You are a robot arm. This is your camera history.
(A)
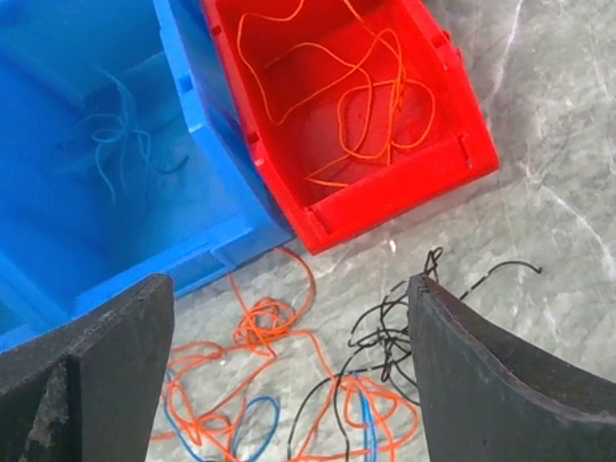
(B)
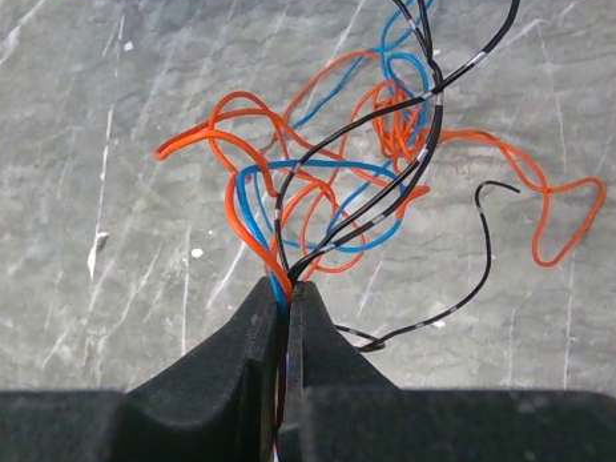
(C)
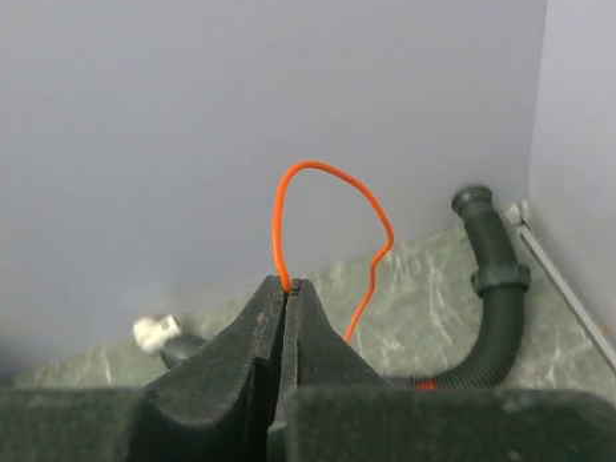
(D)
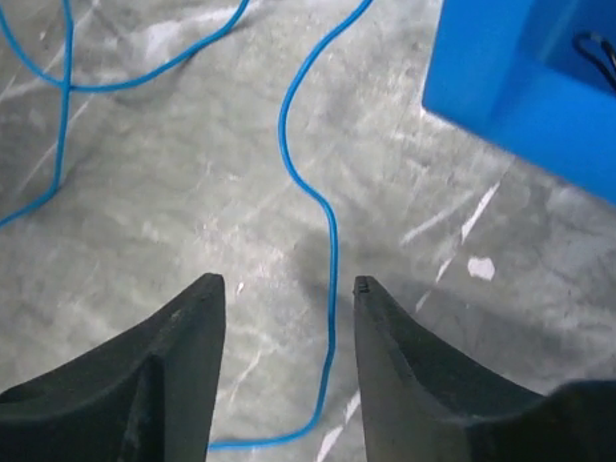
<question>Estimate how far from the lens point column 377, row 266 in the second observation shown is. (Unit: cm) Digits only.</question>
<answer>28.4</answer>
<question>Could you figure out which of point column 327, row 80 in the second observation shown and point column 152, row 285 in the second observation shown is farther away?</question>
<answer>point column 152, row 285 in the second observation shown</answer>
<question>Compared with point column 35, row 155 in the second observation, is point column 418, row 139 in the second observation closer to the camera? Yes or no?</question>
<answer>yes</answer>
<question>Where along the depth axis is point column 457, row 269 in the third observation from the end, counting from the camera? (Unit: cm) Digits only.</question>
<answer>26.6</answer>
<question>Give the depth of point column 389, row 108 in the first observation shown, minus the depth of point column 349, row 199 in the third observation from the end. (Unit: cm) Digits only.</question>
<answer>10.1</answer>
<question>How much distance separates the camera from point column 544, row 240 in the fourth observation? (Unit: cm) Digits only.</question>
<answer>15.1</answer>
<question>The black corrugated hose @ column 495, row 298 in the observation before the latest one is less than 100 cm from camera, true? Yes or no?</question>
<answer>yes</answer>
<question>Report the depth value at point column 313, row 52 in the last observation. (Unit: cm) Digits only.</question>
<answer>16.6</answer>
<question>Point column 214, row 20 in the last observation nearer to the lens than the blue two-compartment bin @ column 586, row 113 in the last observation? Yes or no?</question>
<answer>no</answer>
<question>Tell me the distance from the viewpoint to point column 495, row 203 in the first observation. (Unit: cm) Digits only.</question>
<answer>34.2</answer>
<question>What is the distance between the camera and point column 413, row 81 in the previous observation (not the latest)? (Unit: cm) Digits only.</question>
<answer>60.8</answer>
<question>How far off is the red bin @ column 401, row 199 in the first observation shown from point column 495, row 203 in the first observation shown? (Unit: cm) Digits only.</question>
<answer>6.0</answer>
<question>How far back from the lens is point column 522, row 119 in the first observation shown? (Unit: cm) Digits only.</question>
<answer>35.3</answer>
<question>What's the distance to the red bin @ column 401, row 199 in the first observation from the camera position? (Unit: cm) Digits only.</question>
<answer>32.8</answer>
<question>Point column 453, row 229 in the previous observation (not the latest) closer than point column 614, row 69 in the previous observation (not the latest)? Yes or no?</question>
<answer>no</answer>
